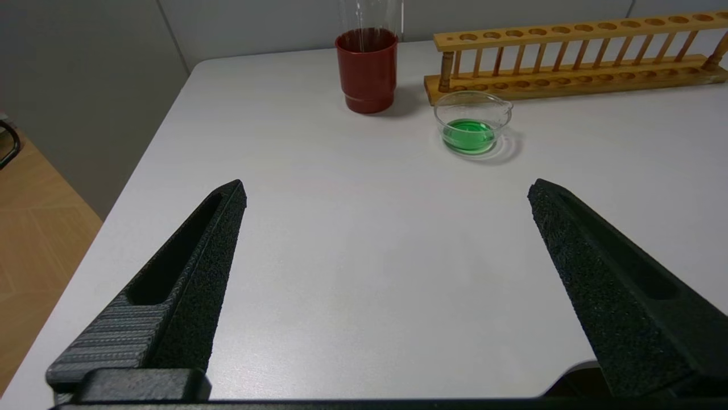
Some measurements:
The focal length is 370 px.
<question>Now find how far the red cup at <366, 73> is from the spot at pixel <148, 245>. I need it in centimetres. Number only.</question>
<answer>31.8</answer>
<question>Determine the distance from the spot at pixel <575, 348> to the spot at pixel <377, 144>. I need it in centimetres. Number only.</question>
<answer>29.5</answer>
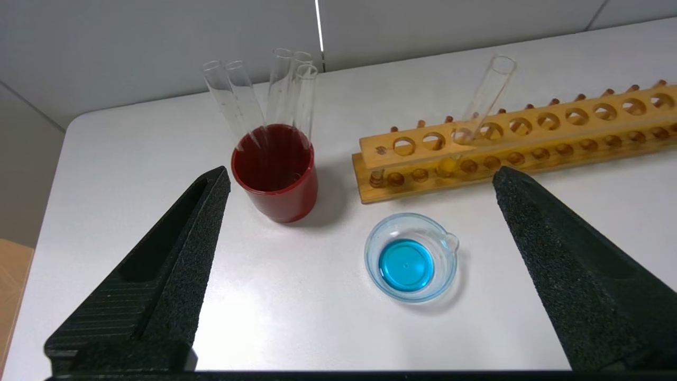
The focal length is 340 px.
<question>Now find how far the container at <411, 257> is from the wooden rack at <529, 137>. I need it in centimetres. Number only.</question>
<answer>16.9</answer>
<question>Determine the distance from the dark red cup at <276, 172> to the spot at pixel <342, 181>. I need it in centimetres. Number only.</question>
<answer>8.3</answer>
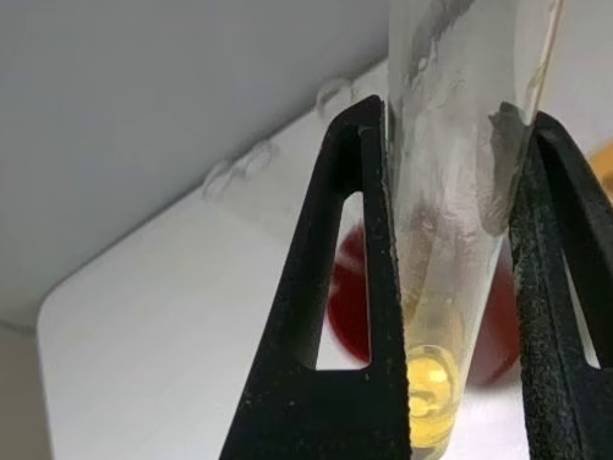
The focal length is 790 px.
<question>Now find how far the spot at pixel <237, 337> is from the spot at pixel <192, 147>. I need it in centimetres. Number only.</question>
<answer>13.6</answer>
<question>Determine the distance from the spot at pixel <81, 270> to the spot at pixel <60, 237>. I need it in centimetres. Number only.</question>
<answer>4.8</answer>
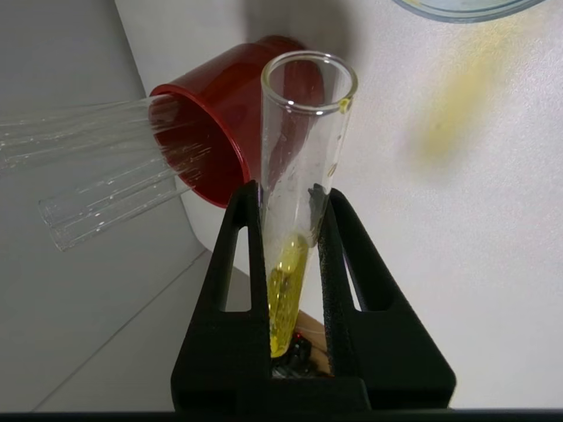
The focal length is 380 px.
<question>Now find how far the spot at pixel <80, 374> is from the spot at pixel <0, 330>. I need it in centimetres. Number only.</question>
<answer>15.0</answer>
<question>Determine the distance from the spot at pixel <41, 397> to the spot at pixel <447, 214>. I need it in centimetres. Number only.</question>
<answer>51.1</answer>
